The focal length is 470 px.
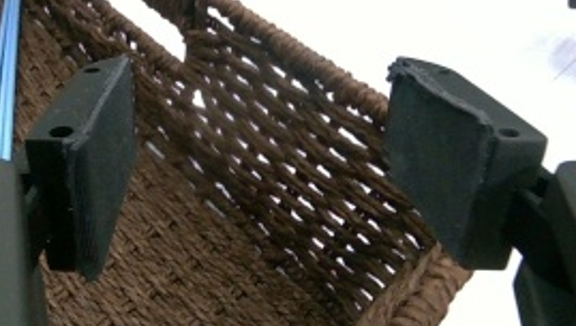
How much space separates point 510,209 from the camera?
88 mm

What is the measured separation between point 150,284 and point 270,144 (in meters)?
0.089

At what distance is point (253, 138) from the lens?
0.219 metres

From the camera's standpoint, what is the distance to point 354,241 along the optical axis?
0.209 m

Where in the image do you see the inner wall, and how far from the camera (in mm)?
[281,123], 205 mm

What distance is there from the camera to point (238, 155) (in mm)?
230

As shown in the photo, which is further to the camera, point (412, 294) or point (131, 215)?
point (131, 215)

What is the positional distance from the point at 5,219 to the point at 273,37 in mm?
145

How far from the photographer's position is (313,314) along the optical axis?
234mm

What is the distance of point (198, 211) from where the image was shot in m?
0.254

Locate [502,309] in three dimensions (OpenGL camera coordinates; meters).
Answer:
(0.109, -0.075, -0.258)

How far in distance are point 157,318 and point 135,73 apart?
134 millimetres

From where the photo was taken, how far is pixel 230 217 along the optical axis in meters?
0.255

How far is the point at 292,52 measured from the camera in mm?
187

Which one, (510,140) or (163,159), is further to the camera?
(163,159)

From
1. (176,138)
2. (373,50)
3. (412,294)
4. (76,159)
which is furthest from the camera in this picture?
(373,50)

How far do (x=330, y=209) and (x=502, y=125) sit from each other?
12.8cm

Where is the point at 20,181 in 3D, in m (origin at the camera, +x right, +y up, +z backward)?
(-0.044, -0.003, -0.072)
